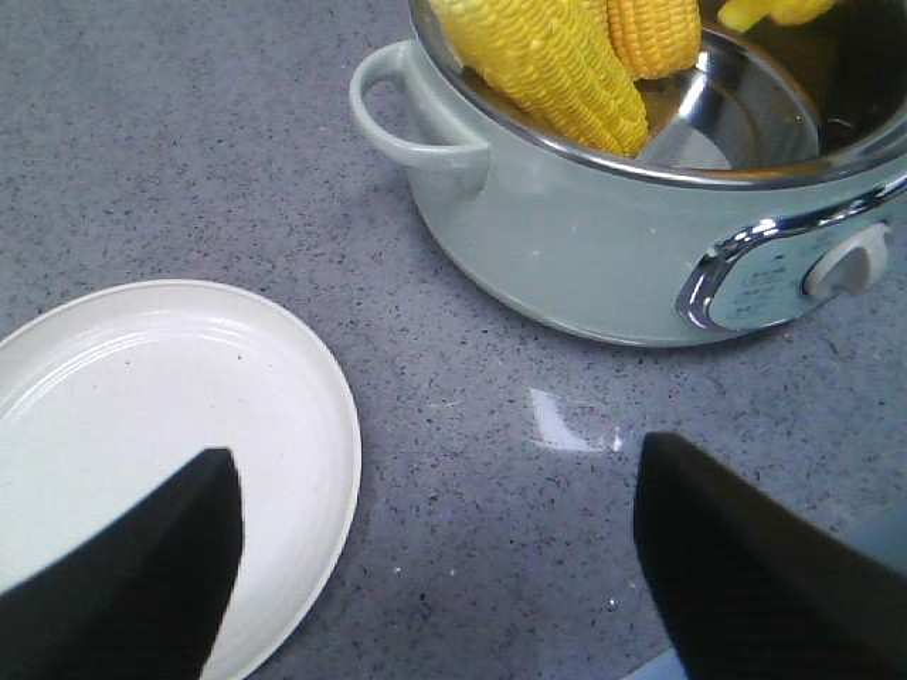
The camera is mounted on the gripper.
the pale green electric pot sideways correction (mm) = 116 right
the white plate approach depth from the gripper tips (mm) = 206
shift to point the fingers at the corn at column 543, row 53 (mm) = 40 right / 65 up
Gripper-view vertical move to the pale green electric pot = up
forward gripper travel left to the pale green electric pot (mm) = 145
